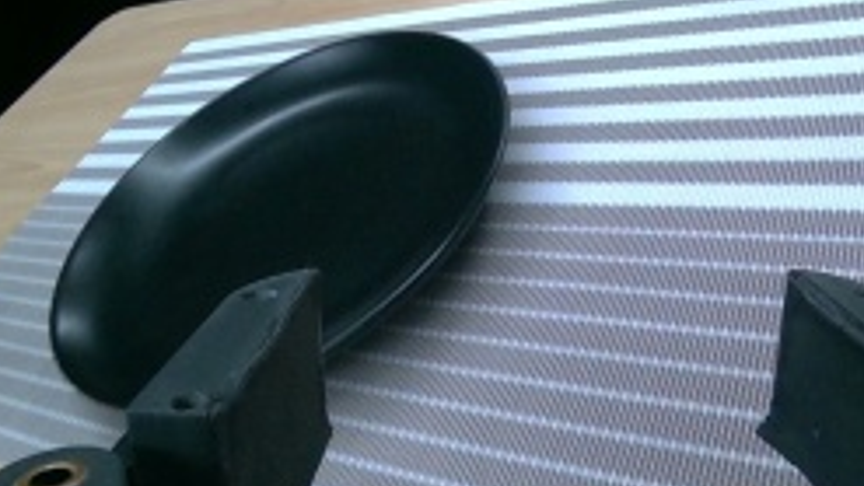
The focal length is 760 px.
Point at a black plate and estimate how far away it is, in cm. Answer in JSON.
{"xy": [327, 169], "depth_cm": 34.7}
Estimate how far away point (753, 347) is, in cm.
21.7
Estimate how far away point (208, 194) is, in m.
0.37
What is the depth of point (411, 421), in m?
0.25
